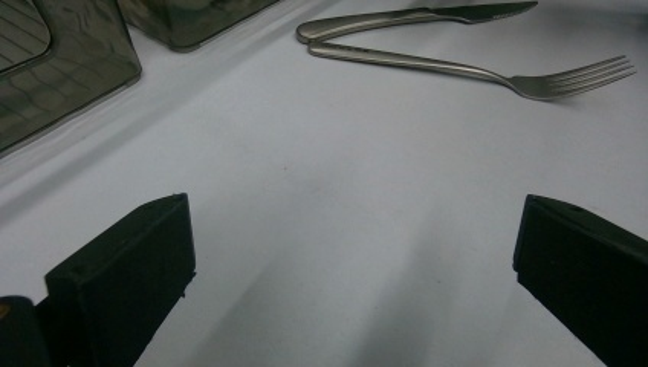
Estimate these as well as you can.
Question: Please give distance of the spot at column 266, row 343 from the fork located at column 473, row 72. Give it in cm.
Answer: 19.8

Question: Could you estimate how far the fork located at column 473, row 72 is from the camera (cm)?
Answer: 21.2

Question: The spot at column 219, row 74 to the spot at column 303, row 141, how far (cm)?
Answer: 6.9

Question: Find the depth of the spot at column 303, row 141. Give it in cm.
Answer: 16.7

